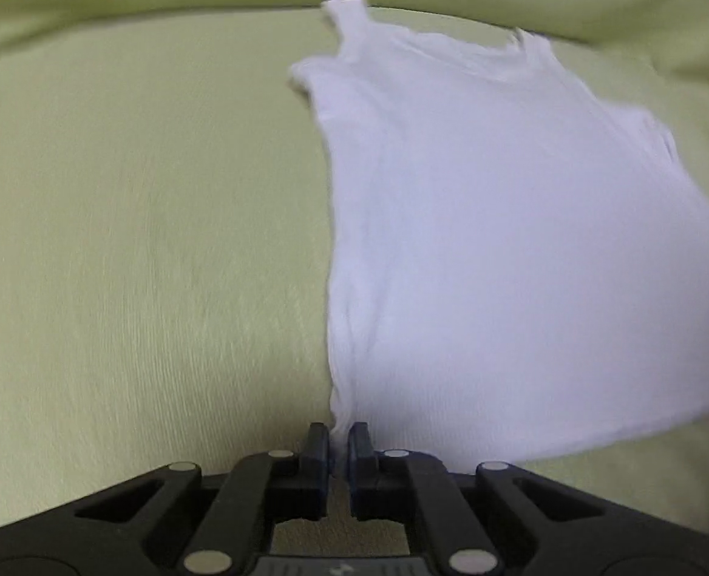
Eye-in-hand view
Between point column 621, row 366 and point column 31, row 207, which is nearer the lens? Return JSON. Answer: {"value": "point column 621, row 366"}
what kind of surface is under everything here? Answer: Pale green, fabric-like surface
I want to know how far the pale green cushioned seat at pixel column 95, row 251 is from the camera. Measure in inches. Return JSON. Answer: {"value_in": 8.6}
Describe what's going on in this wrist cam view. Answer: A black two-finger gripper is at the bottom of the frame, with its fingertips at the lower left corner of a white short-sleeved top. The top is laid out on a pale green fabric surface, with its neckline toward the far side. Nothing else is lying on the surface in view.
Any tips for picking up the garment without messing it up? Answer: Pinch the edge of the fabric firmly and lift slowly, since it's soft and will sag and fold.
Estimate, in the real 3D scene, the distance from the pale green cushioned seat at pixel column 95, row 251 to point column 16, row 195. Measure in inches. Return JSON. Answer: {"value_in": 4.2}
